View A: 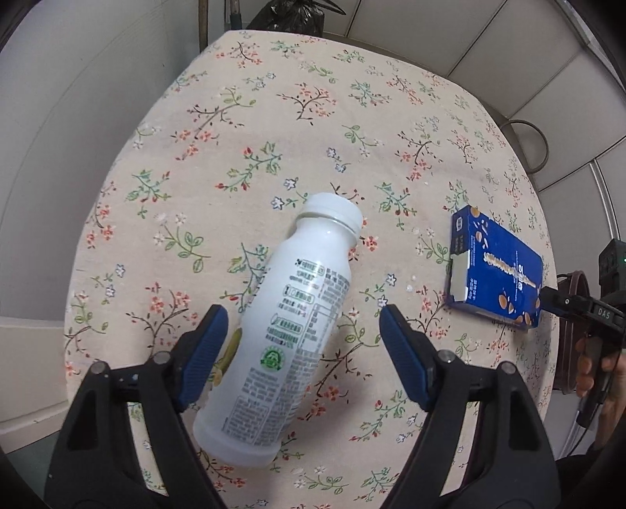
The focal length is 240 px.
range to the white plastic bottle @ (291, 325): 0.107 meters.
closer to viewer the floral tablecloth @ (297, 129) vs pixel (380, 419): Pixel (380, 419).
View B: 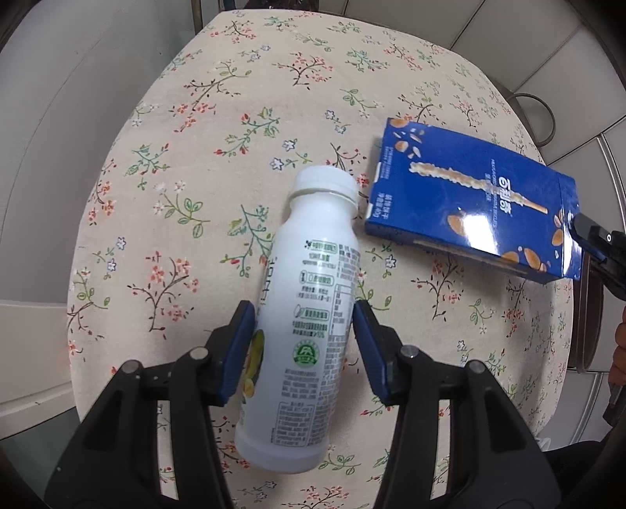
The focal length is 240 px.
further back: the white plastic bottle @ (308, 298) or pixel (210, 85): Pixel (210, 85).
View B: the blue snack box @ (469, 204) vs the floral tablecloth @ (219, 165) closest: The blue snack box.
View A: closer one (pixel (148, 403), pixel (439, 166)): Pixel (148, 403).
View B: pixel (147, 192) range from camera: 0.144 meters.
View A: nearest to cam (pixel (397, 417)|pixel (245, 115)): Pixel (397, 417).
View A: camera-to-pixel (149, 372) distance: 0.061 meters.
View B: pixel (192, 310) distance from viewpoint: 0.136 meters.
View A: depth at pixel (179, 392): 0.060 meters.
